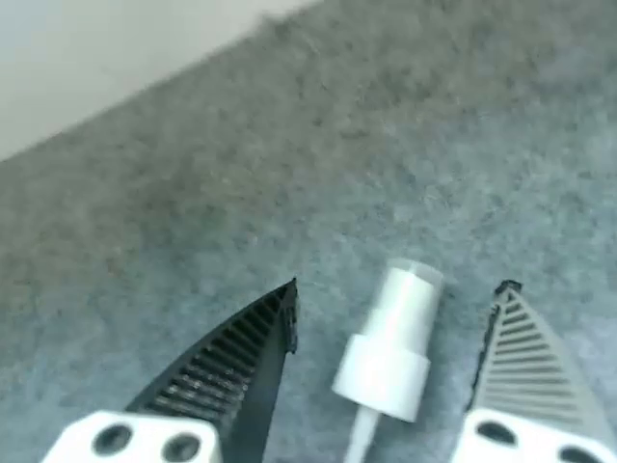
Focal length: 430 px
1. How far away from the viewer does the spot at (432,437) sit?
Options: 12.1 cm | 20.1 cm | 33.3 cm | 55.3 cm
12.1 cm
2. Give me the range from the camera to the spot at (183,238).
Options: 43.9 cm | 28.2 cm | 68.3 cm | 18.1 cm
18.1 cm
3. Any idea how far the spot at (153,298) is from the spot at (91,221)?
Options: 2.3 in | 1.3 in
2.3 in
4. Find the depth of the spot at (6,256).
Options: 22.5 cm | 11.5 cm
22.5 cm
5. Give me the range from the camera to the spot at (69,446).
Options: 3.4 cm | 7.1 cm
7.1 cm
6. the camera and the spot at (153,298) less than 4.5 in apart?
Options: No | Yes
No
